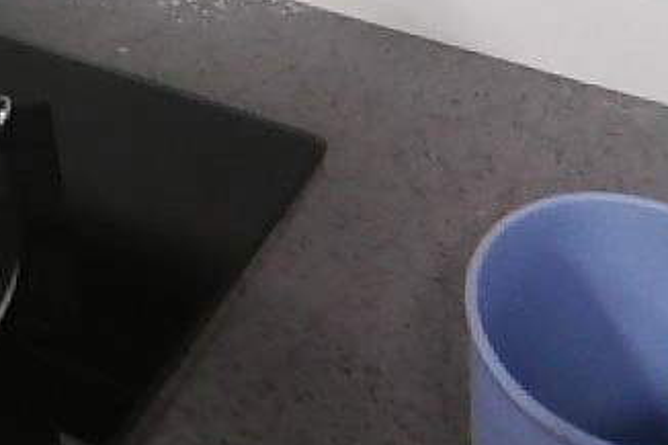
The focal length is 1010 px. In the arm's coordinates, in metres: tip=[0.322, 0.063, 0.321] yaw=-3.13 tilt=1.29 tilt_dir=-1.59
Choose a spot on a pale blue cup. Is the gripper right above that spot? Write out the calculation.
Pale blue cup: at (574, 435)
Going straight down, the gripper lands: below the picture
Offset right in the picture ≈ 0.059 m
Offset up in the picture ≈ 0.056 m
Picture right, in the arm's axes = (cos(yaw), sin(yaw)) = (cos(-3.13), sin(-3.13)) = (-1.000, -0.012)
Picture up, in the arm's axes = (-sin(yaw), cos(yaw)) = (0.012, -1.000)
Move = offset right · picture right + offset up · picture up = 0.059 · (-1.000, -0.012) + 0.056 · (0.012, -1.000) = (-0.058, -0.057) m
Target = tip + move = (0.322, 0.063) + (-0.058, -0.057) = (0.264, 0.006) m
Distance to move = √((-0.058)² + (-0.057)²) = 0.081 m
Lined up (within 0.02 m)? 0.081 ≥ 0.02, so no
